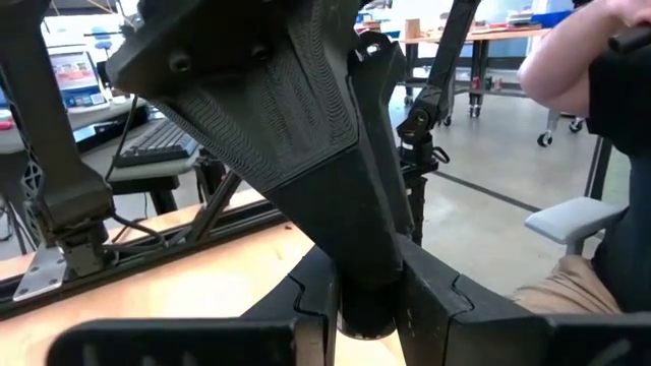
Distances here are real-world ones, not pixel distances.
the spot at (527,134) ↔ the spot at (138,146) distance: 3.494 meters
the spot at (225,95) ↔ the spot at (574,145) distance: 3.544 meters
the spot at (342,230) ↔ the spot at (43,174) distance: 0.447 meters
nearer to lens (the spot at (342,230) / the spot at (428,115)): the spot at (342,230)
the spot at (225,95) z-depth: 0.073 meters
